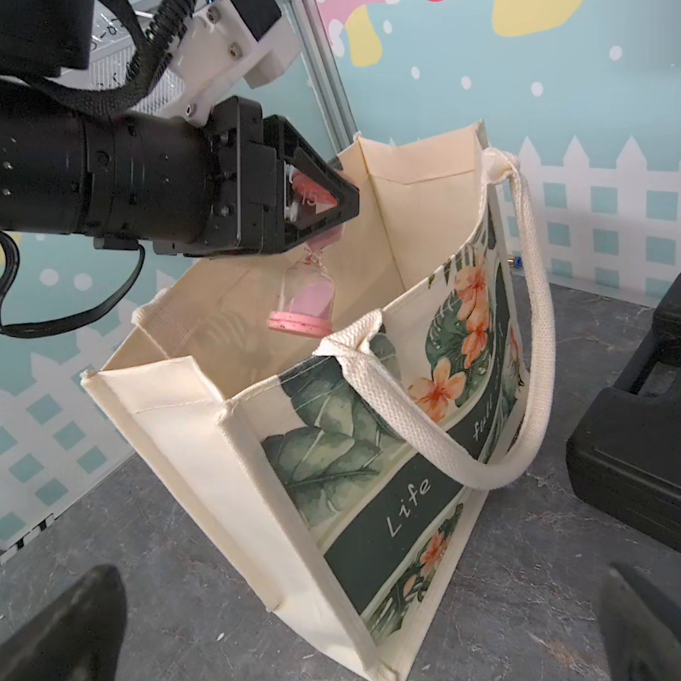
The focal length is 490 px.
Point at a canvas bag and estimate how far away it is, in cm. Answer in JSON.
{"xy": [328, 452], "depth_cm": 25.1}
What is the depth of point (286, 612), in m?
0.394
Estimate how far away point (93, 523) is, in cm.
57.1
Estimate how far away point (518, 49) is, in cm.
52.6
